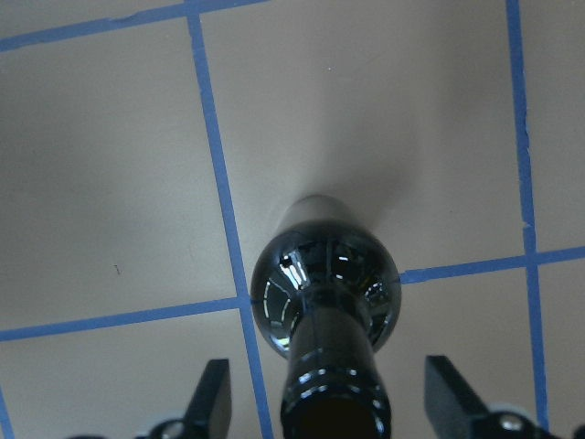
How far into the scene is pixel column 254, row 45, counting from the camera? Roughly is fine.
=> About 13 inches.
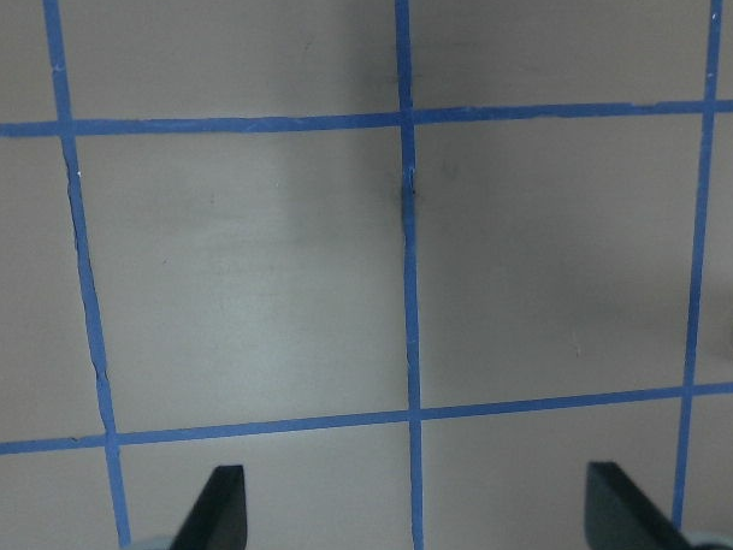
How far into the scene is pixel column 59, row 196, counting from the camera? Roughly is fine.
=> About 16 inches.
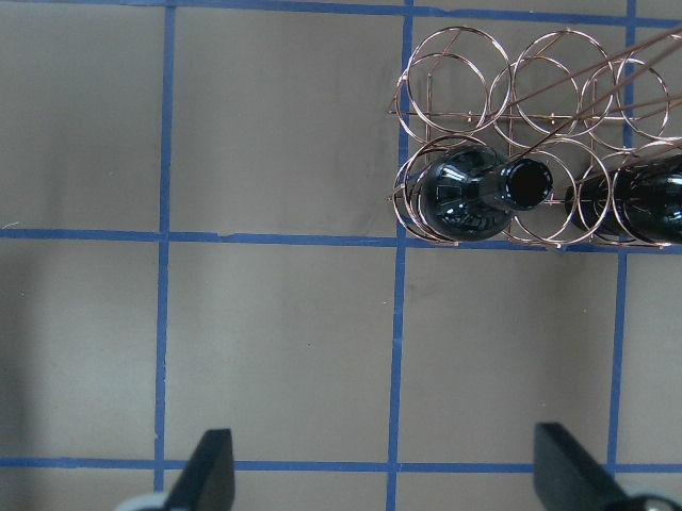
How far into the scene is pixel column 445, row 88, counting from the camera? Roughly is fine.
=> About 20 inches.
